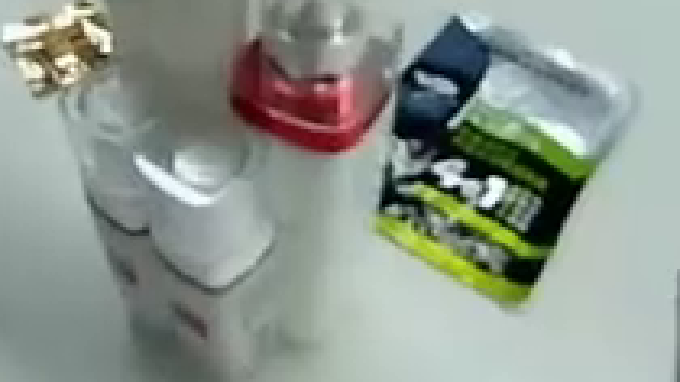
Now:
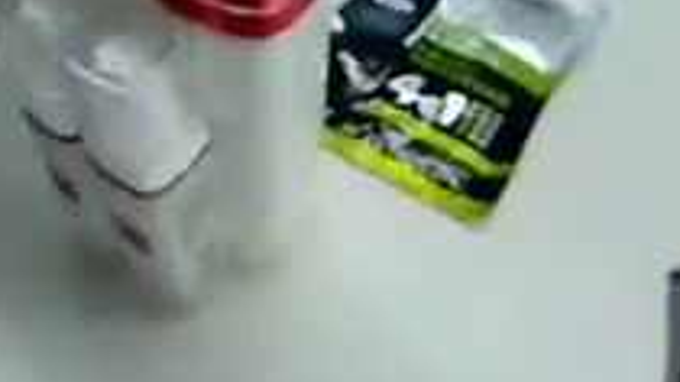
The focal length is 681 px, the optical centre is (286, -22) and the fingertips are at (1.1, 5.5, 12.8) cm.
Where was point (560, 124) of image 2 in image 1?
[596, 207]
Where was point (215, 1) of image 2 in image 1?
[289, 117]
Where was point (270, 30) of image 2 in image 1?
[340, 146]
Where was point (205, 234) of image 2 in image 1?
[261, 319]
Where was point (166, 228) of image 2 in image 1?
[228, 317]
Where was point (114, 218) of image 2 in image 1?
[175, 305]
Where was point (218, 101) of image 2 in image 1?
[285, 206]
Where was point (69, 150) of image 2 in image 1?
[134, 241]
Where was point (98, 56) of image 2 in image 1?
[179, 165]
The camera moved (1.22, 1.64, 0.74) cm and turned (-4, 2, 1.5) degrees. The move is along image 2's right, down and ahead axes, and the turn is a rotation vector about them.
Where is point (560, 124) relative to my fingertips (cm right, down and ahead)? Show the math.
Same point in image 1: (596, 207)
Lens distortion: too large to triangulate
Estimated depth ≈ 27.9 cm
Right of the camera ≈ 12.1 cm
Down from the camera ≈ 6.4 cm
From the fingertips = (right, down, depth) - fingertips = (12.1, 6.4, 27.9) - (1.1, 5.5, 12.8) = (11.0, 0.9, 15.1) cm
Would the fingertips close on that exact spot? no
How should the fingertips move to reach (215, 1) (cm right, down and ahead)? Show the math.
Same point in image 1: (289, 117)
Lens distortion: small
Corrected for the turn = (289, 117) rotated by (4, -2, -1.5) degrees = (268, 68)
Parallax in y = 68 - 1 = 67 px
Pixels from centre = 68 - (-22) = 90 px
Depth = (focal length · move down - pixels from centre · move ahead) / parallax = (681 · 1.64 - 90 · 0.74) / 67 = (1116.84 - 66.6) / 67 = 1050.24 / 67 = 15.7 cm
Right of the camera = (x - centre x) · depth / focal length = (215 - 286) · 15.7 / 681 = -1.6 cm
Down from the camera = (y - centre y) · depth / focal length = (1 - (-22)) · 15.7 / 681 = 0.5 cm
From the fingertips = (right, down, depth) - fingertips = (-1.6, 0.5, 15.7) - (1.1, 5.5, 12.8) = (-2.7, -5.0, 2.9) cm
Would the fingertips close on that exact spot? no
